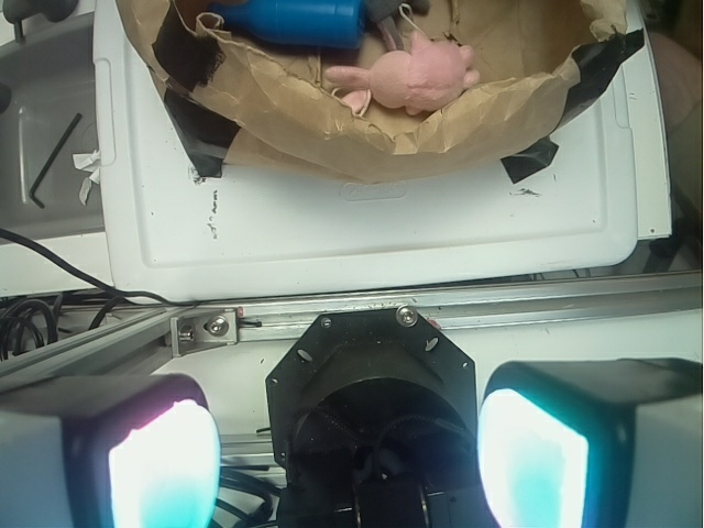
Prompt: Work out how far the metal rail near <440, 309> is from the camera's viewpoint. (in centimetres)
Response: 28.1

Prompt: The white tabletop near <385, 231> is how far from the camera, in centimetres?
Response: 27.9

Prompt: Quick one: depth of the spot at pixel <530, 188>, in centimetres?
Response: 27.3

